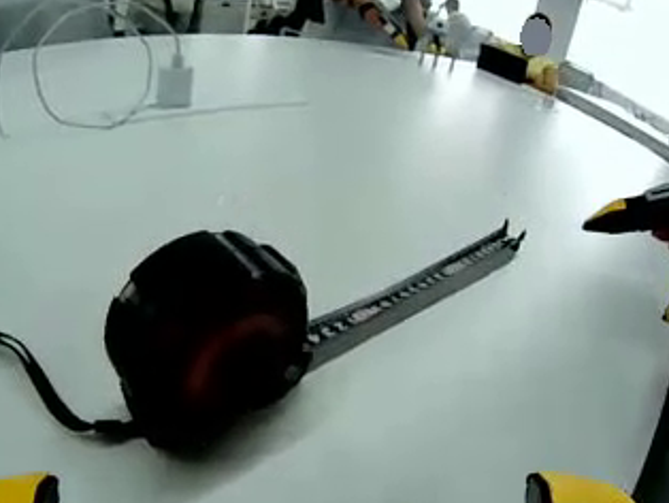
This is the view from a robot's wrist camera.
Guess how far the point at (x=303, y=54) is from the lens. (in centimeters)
~107.6 centimeters

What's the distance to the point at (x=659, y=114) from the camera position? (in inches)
~158.6 inches

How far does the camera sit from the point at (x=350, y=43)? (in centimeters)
~147.2 centimeters

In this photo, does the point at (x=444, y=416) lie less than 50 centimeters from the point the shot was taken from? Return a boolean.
true

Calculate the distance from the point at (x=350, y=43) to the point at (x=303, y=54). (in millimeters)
~477 millimeters

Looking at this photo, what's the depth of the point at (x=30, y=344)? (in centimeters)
~20.6 centimeters

